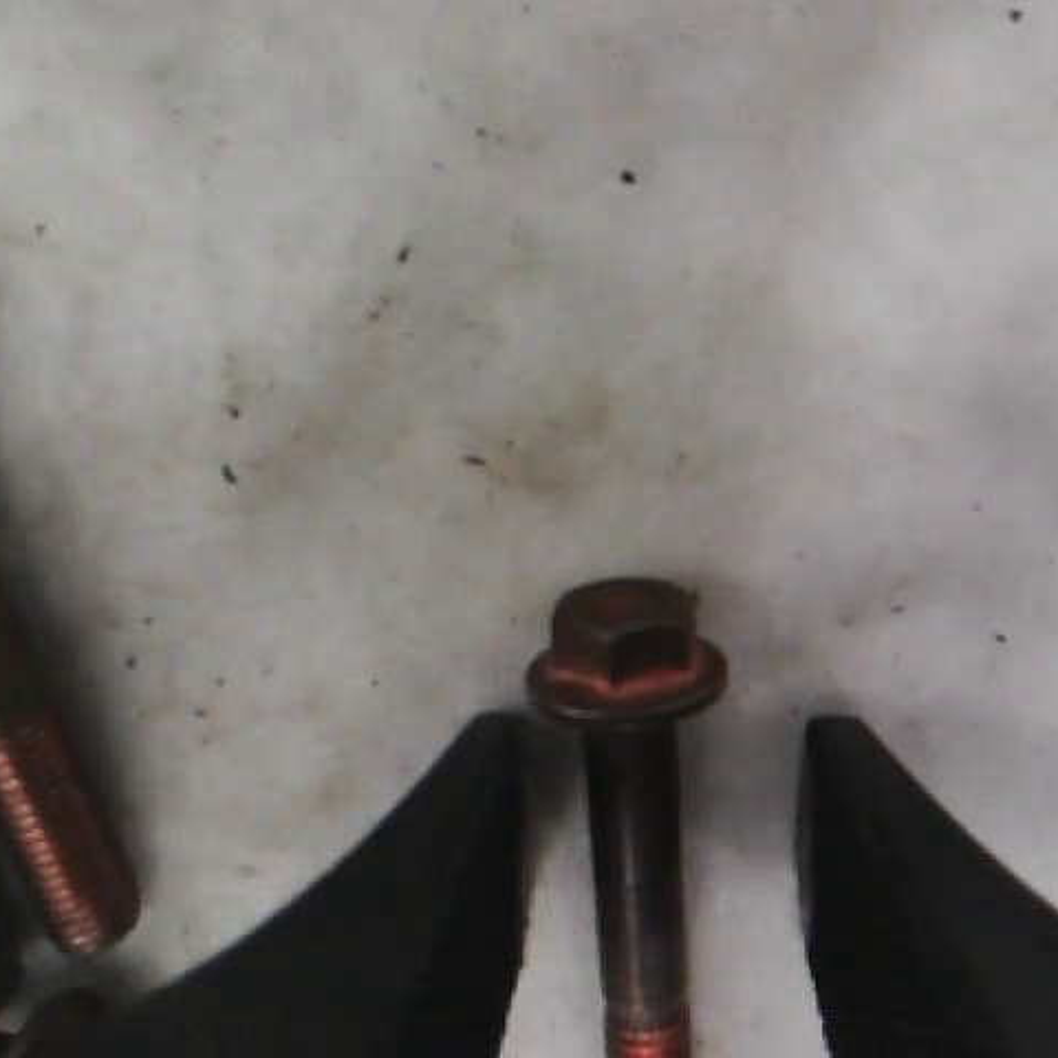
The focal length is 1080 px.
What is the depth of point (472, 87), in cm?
10.8
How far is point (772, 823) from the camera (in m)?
0.12
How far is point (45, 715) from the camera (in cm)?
11.4
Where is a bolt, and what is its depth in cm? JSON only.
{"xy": [627, 671], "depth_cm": 10.5}
